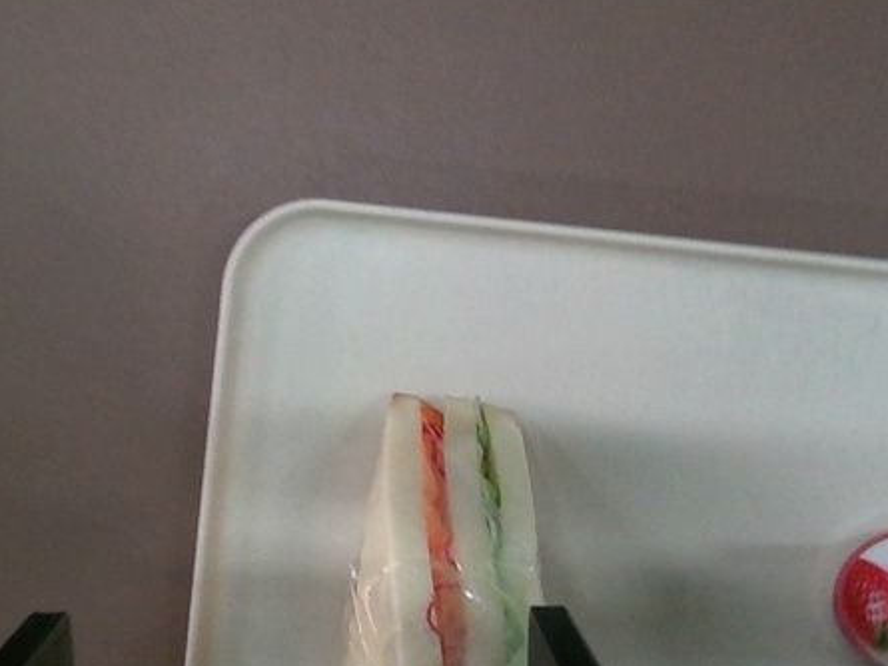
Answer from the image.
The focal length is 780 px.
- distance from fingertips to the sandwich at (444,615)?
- 7.7 centimetres.
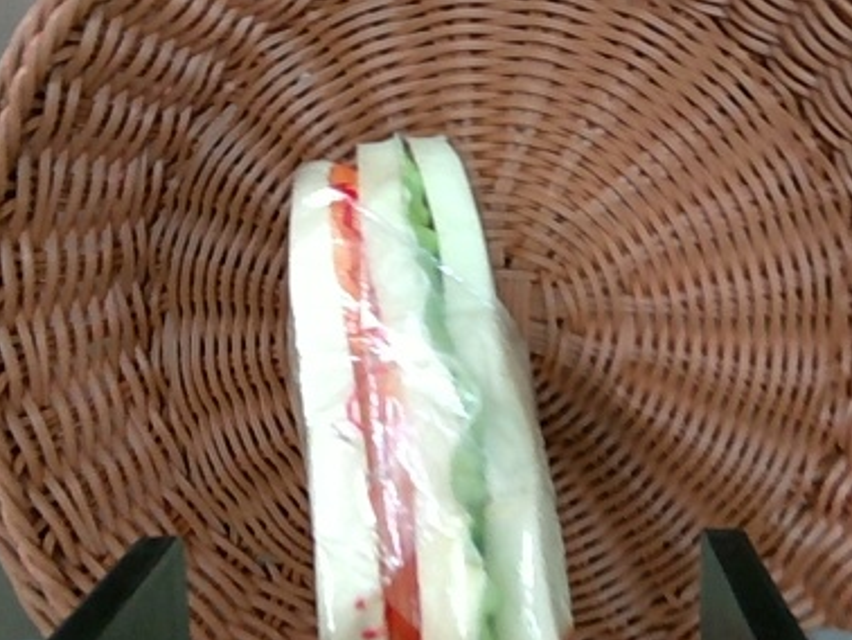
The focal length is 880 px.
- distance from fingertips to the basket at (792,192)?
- 15.0 centimetres.
